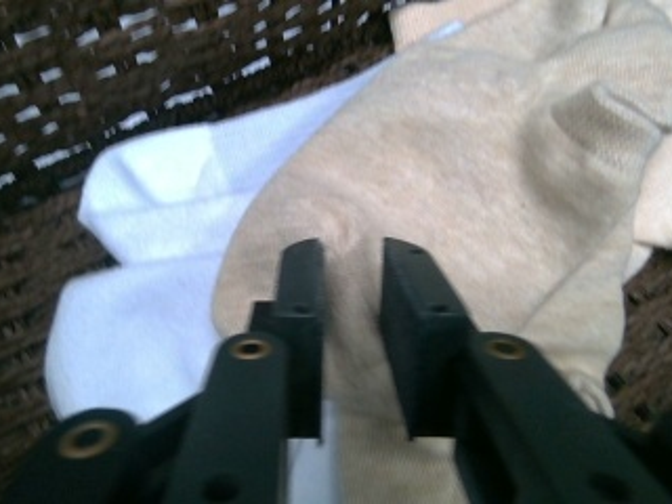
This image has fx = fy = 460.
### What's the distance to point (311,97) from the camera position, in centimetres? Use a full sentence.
Point (311,97) is at a depth of 16.9 cm.

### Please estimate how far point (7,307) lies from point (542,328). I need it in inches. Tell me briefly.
Straight-line distance, point (7,307) to point (542,328): 6.6 in.

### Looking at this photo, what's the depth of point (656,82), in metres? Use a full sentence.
Point (656,82) lies at roughly 0.125 m from the camera.

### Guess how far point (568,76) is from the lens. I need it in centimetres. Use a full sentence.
From the viewpoint of this photo, point (568,76) is 13.1 cm away.

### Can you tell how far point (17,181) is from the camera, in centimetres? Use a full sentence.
Point (17,181) appears at a camera distance of 15.6 cm.

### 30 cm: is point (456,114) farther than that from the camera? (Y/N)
N

